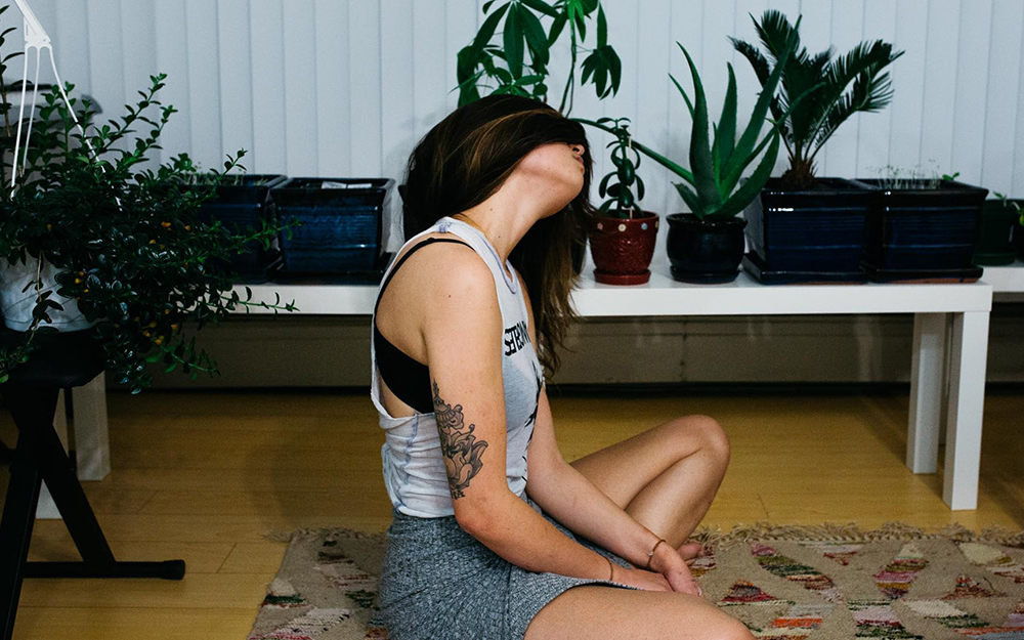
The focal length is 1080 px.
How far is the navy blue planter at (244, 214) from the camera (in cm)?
239.5
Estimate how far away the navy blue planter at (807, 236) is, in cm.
247.7
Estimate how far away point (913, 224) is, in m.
2.46
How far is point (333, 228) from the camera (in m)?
2.45
